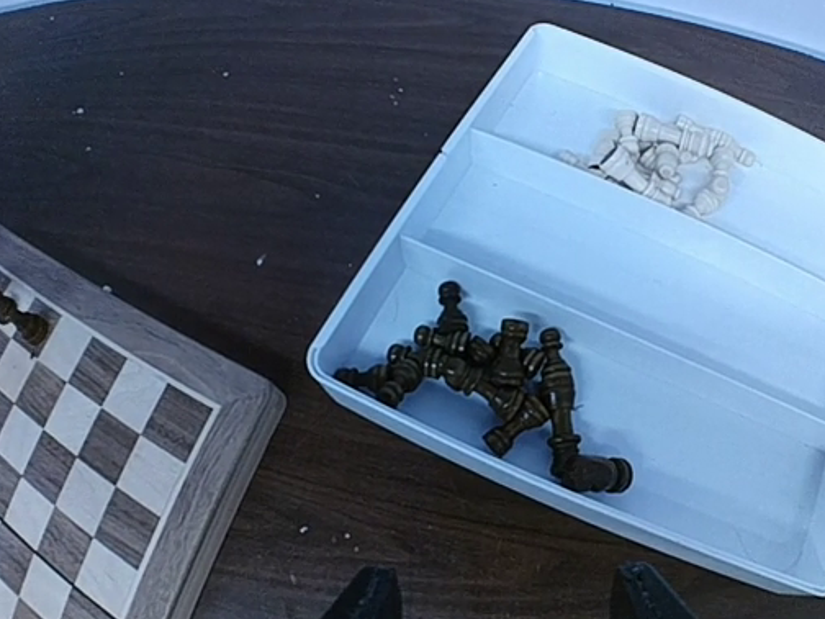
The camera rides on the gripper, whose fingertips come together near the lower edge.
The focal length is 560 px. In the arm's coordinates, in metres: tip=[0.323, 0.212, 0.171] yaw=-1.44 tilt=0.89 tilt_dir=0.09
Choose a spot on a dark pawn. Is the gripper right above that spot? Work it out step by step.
Dark pawn: pixel (585, 474)
Where the gripper would land: (492, 575)
Gap right in the image: about 0.040 m
Gap up in the image: about 0.043 m
Image right, in the arm's axes = (cos(yaw), sin(yaw)) = (cos(-1.44), sin(-1.44)) = (0.130, -0.991)
Image up, in the arm's axes = (-sin(yaw), cos(yaw)) = (0.991, 0.130)
Move = gap right * image right + gap up * image up = 0.040 * (0.130, -0.991) + 0.043 * (0.991, 0.130) = (0.048, -0.034) m
New position = tip + move = (0.323, 0.212) + (0.048, -0.034) = (0.371, 0.178) m
Length of the move = sqrt(0.048^2 + (-0.034)^2) = 0.059 m
Lined up (within 0.02 m)? 0.059 >= 0.02, so no
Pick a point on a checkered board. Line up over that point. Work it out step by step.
Checkered board: pixel (117, 439)
Where the gripper would land: (492, 575)
Gap right in the image: about -0.187 m
Gap up in the image: about 0.049 m
Image right, in the arm's axes = (cos(yaw), sin(yaw)) = (cos(-1.44), sin(-1.44)) = (0.130, -0.991)
Image up, in the arm's axes = (-sin(yaw), cos(yaw)) = (0.991, 0.130)
Move = gap right * image right + gap up * image up = -0.187 * (0.130, -0.991) + 0.049 * (0.991, 0.130) = (0.024, 0.192) m
New position = tip + move = (0.323, 0.212) + (0.024, 0.192) = (0.347, 0.404) m
Length of the move = sqrt(0.024^2 + 0.192^2) = 0.193 m
Lined up to begin with (within 0.02 m)? 0.193 >= 0.02, so no
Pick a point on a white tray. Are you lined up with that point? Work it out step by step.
White tray: pixel (727, 334)
Where the gripper would land: (492, 575)
Gap right in the image: about 0.131 m
Gap up in the image: about 0.120 m
Image right, in the arm's axes = (cos(yaw), sin(yaw)) = (cos(-1.44), sin(-1.44)) = (0.130, -0.991)
Image up, in the arm's axes = (-sin(yaw), cos(yaw)) = (0.991, 0.130)
Move = gap right * image right + gap up * image up = 0.131 * (0.130, -0.991) + 0.120 * (0.991, 0.130) = (0.136, -0.114) m
New position = tip + move = (0.323, 0.212) + (0.136, -0.114) = (0.459, 0.098) m
Length of the move = sqrt(0.136^2 + (-0.114)^2) = 0.177 m
Lined up (within 0.02 m)? 0.177 >= 0.02, so no
